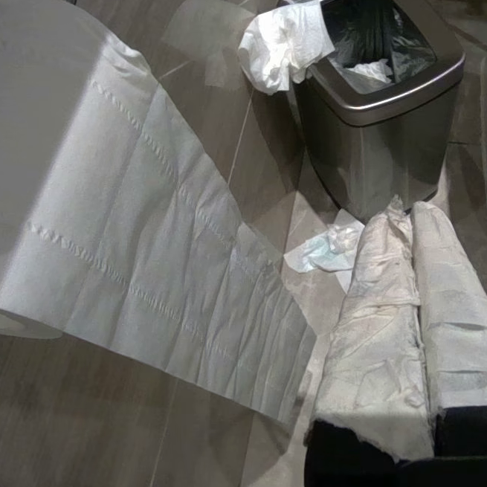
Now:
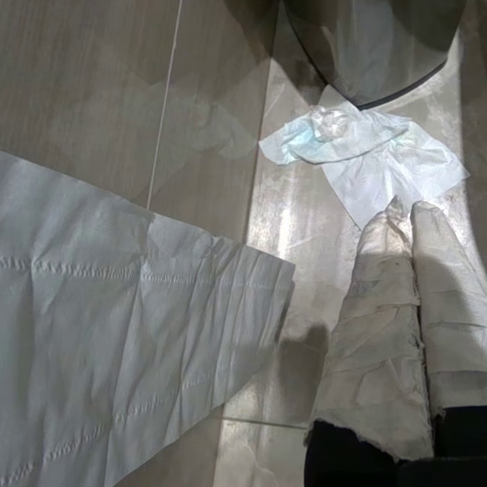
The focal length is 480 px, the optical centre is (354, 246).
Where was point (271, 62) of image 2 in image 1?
[296, 193]
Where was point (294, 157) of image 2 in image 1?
[313, 266]
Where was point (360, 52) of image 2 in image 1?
[367, 178]
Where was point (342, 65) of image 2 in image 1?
[353, 193]
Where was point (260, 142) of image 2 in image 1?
[285, 255]
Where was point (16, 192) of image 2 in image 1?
[200, 170]
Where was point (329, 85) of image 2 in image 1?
[342, 209]
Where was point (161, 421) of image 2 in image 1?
[226, 377]
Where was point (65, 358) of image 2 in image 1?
[198, 275]
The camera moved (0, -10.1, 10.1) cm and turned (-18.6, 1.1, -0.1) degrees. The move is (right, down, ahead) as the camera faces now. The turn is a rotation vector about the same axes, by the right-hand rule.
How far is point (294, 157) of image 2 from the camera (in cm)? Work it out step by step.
In image 1: (313, 266)
Lens distortion: small
With the camera's turn undone = (313, 266) rotated by (18.6, -1.1, 0.1) degrees = (302, 106)
Parallax in y = 106 - 157 = -51 px
Pixels from centre = 106 - 246 = -140 px
Depth = (focal length * move down - pixels from centre * move ahead) / parallax = (480 * (-10.1) - (-140) * 10.1) / (-51) = (-4848 - (-1414)) / (-51) = -3434 / (-51) = 67.3 cm
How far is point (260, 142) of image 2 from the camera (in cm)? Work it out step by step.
In image 1: (285, 255)
Lens distortion: small
With the camera's turn undone = (285, 255) rotated by (18.6, -1.1, 0.1) degrees = (272, 94)
Parallax in y = 94 - 142 = -48 px
Pixels from centre = 94 - 246 = -152 px
Depth = (focal length * move down - pixels from centre * move ahead) / parallax = (480 * (-10.1) - (-152) * 10.1) / (-48) = (-4848 - (-1535.2)) / (-48) = -3312.8 / (-48) = 69.0 cm
